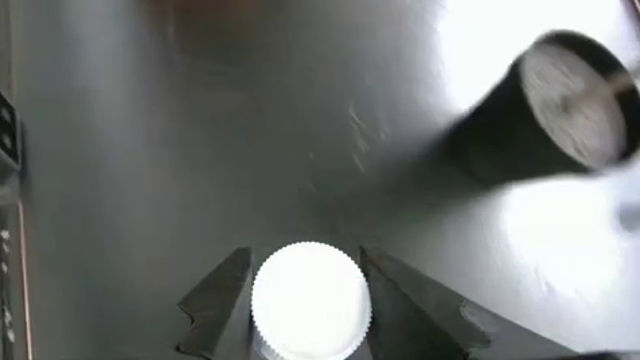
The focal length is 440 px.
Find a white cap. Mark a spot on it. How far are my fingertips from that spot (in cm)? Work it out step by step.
Where the fingertips would meet: at (313, 271), depth: about 10.9 cm
White cap: at (309, 289), depth: about 8.8 cm
Ahead = object depth - fingertip depth = 8.8 - 10.9 = -2.1 cm
Right of the fingertips: about -0.3 cm
Down from the fingertips: about 0.0 cm
Distance = sqrt(ahead^2 + right^2 + down^2) = sqrt((-2.1)^2 + (-0.3)^2 + 0.0^2) = 2.1 cm
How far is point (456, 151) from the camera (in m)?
0.395
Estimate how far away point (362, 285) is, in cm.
9.1
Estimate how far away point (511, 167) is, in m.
0.349
